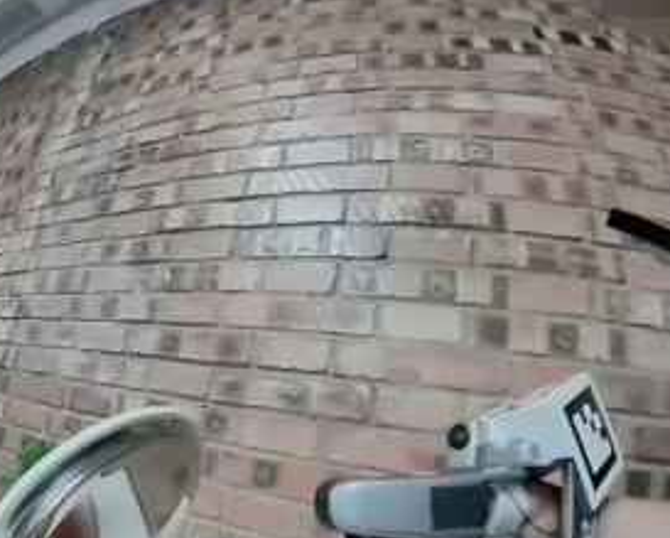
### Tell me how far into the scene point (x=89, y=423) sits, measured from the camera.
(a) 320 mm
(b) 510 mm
b

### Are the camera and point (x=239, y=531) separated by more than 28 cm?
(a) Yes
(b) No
a

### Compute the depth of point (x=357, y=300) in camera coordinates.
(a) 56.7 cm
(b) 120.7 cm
a

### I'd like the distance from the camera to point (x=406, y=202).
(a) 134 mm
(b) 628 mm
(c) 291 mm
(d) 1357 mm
b

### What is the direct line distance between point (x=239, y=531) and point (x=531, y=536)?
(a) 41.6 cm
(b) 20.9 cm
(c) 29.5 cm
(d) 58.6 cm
a

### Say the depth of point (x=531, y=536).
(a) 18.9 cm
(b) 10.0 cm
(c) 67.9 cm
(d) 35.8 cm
a

